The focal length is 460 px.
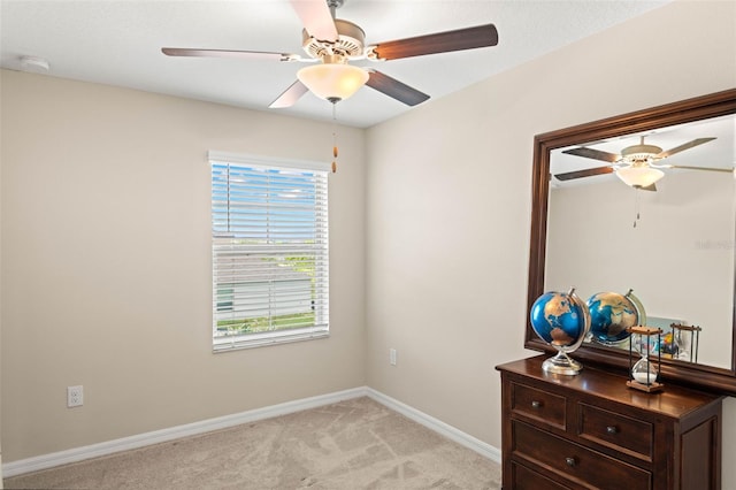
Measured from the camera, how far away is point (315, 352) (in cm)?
394

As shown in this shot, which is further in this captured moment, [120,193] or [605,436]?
[120,193]

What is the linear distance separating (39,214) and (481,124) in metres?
2.88

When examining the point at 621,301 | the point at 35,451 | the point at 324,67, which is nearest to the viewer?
the point at 324,67

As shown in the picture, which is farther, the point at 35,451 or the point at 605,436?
the point at 35,451

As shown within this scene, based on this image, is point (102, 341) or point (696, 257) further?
point (102, 341)

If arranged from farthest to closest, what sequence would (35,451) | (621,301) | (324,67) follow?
(35,451) > (621,301) > (324,67)

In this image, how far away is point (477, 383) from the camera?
3.06 metres

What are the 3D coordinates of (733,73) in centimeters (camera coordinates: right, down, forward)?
(150, -70, 187)

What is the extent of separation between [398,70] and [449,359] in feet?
6.56

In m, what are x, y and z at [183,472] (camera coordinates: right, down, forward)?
(-1.13, 1.39, 2.80)

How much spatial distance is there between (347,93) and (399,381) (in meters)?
2.60

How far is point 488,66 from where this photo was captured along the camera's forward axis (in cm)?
276

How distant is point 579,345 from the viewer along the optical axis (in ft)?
7.00

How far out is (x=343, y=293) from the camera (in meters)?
4.09

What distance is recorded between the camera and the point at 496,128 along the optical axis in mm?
2930

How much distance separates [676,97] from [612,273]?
2.80 ft

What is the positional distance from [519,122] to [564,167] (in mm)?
440

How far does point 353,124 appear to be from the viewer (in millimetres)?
4027

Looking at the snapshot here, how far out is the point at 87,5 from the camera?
2.03 metres

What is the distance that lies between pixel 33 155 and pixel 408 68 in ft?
7.83

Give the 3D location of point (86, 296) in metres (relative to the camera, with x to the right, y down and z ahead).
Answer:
(-1.85, 0.34, 3.00)

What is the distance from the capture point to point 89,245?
3.00 metres
